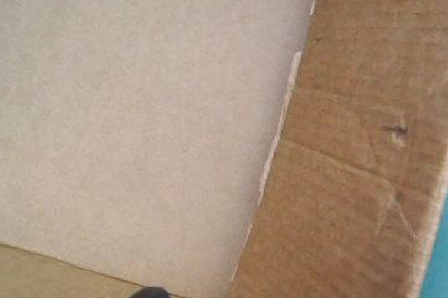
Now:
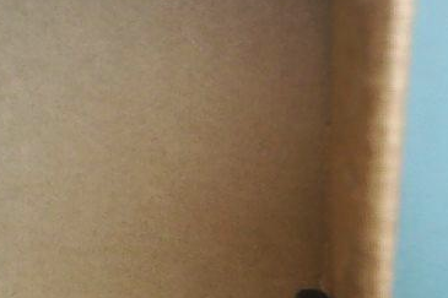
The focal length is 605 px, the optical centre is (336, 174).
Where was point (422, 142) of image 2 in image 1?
out of view
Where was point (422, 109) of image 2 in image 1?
out of view
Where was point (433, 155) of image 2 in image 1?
out of view
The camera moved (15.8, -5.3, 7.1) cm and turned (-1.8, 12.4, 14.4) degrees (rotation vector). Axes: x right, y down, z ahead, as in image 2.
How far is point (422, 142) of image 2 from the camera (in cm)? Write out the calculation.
In image 1: out of view, so can't triangulate
Estimated depth ≈ 21.9 cm
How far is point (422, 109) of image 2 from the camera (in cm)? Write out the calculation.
In image 1: out of view, so can't triangulate
Estimated depth ≈ 21.8 cm
